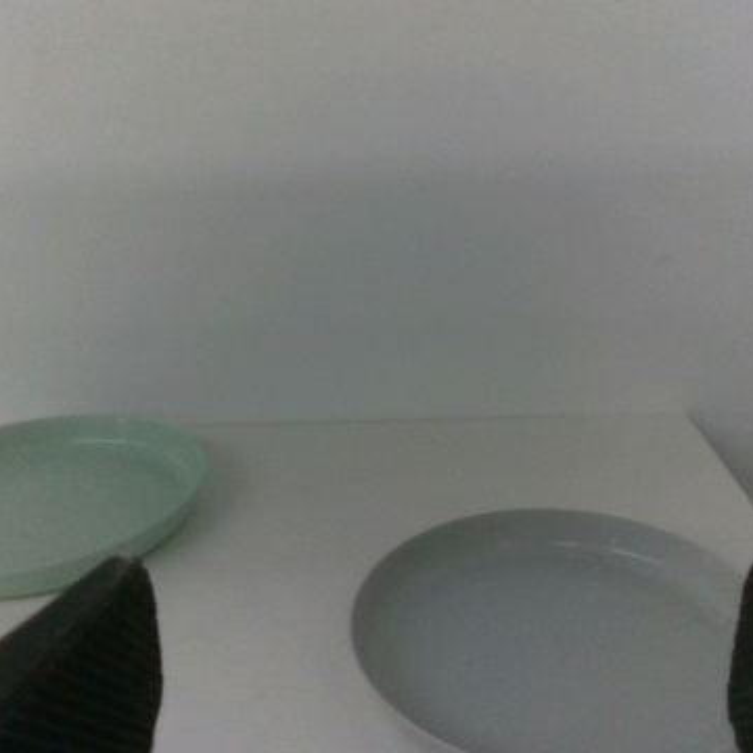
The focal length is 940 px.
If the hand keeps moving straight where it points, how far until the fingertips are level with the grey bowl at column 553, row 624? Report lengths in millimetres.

271 millimetres

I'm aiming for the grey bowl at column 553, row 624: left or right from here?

right

